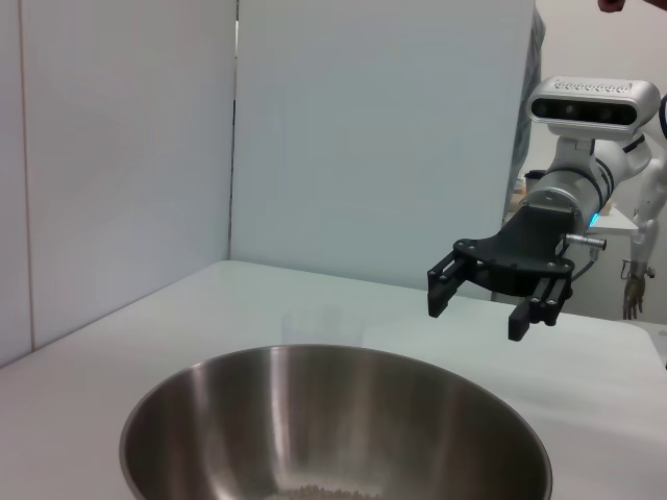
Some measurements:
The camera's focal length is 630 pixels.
[request] Find the depth of the cup at 321,324.
A: 733 millimeters
B: 1309 millimeters
C: 4180 millimeters
D: 2339 millimeters
[reply] A
[request] Looking at this photo, is the spot at 385,23 or the spot at 503,463 farther from where the picture was taken?
A: the spot at 385,23
B: the spot at 503,463
[reply] A
[request] How far away from the viewer does the spot at 418,53 sit?
A: 7467 millimeters
B: 851 millimeters
C: 3621 millimeters
D: 1756 millimeters
[reply] B
[request] Pick the nearer of the spot at 213,459 and the spot at 423,50.
A: the spot at 423,50
B: the spot at 213,459
[reply] B
[request] Let me check the distance from the cup at 321,324 to the spot at 418,53.
A: 391 millimeters
B: 648 millimeters
[reply] A
